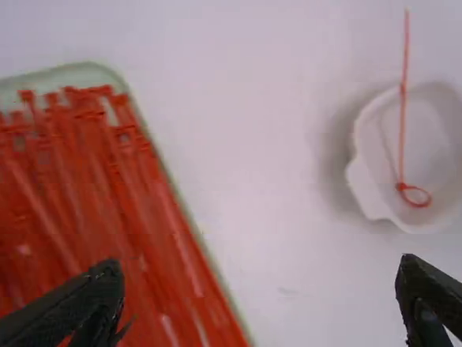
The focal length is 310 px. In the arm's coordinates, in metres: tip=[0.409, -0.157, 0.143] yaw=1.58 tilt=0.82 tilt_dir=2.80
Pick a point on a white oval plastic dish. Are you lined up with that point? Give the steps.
White oval plastic dish: pixel (450, 164)
Where the gripper would land, going straight down: (188, 262)
Gap right in the image ≈ 0.320 m
Gap up in the image ≈ 0.115 m
Image right, in the arm's axes = (cos(yaw), sin(yaw)) = (cos(1.58), sin(1.58)) = (-0.009, 1.000)
Image up, in the arm's axes = (-sin(yaw), cos(yaw)) = (-1.000, -0.009)
Move = gap right · image right + gap up · image up = 0.320 · (-0.009, 1.000) + 0.115 · (-1.000, -0.009) = (-0.118, 0.319) m
New position = tip + move = (0.409, -0.157) + (-0.118, 0.319) = (0.291, 0.162) m
Distance to move = √((-0.118)² + 0.319²) = 0.340 m
Lined up (within 0.02 m)? 0.340 ≥ 0.02, so no
